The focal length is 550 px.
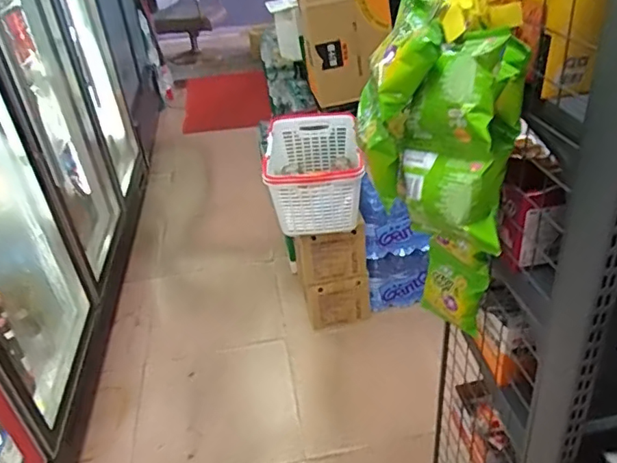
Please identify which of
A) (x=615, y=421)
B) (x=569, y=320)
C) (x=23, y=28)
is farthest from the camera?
(x=23, y=28)

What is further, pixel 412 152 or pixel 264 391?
pixel 264 391

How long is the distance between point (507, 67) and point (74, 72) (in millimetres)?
2146

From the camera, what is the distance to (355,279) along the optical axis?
1.906 metres

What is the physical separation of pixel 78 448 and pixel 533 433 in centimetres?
131.1

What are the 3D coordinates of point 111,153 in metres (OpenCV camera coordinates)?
(-0.931, -0.373, 2.659)

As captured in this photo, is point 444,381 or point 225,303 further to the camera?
point 225,303

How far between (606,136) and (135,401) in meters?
1.686

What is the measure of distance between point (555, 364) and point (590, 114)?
298 mm

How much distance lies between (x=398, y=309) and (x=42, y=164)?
126.8 centimetres

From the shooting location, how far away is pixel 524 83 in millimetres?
613

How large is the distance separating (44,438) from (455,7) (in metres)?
1.452

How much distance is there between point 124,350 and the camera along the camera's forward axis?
1978mm

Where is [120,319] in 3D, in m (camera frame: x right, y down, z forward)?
(-0.694, 0.326, 2.085)

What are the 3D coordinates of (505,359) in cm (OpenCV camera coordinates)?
(31.1, 20.3, 85.0)

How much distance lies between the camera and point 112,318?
6.748 ft

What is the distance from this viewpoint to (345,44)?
72.33 inches

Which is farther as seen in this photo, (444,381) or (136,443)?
(136,443)

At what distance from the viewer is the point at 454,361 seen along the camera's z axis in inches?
42.27

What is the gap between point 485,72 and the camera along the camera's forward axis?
547 millimetres

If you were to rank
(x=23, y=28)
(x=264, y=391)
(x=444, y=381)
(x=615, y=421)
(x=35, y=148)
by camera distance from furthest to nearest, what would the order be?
(x=23, y=28)
(x=264, y=391)
(x=35, y=148)
(x=444, y=381)
(x=615, y=421)

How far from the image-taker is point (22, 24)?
2068 millimetres

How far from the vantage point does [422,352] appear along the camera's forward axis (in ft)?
5.812
